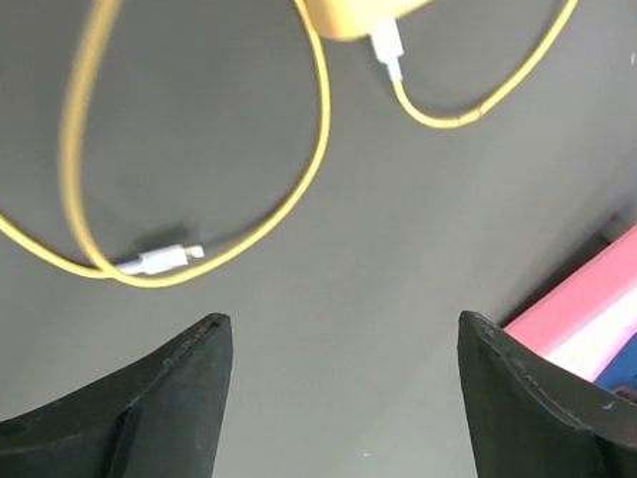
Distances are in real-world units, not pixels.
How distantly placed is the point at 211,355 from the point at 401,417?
0.22 metres

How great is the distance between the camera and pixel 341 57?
8.11 inches

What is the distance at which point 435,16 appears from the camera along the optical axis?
217 mm

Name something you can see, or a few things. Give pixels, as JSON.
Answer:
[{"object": "looped yellow cable", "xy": [79, 96]}]

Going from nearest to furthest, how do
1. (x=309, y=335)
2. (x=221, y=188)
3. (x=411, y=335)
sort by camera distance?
(x=221, y=188), (x=309, y=335), (x=411, y=335)

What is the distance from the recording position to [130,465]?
8.2 cm

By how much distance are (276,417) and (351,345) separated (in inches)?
1.97

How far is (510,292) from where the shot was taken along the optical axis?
31.9 centimetres

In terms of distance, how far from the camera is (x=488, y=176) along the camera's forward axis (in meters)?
0.27

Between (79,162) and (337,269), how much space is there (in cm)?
11.5

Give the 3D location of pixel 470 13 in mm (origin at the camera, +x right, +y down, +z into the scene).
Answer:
(61, -91, 224)

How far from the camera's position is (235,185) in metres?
0.21

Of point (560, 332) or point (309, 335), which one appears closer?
point (309, 335)

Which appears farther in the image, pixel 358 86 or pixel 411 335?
pixel 411 335

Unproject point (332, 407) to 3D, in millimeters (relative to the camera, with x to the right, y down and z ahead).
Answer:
(7, 87, 287)

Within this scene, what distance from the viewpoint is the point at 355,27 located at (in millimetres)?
177

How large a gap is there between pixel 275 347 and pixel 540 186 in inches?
6.37

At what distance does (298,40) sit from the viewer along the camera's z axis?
195 millimetres
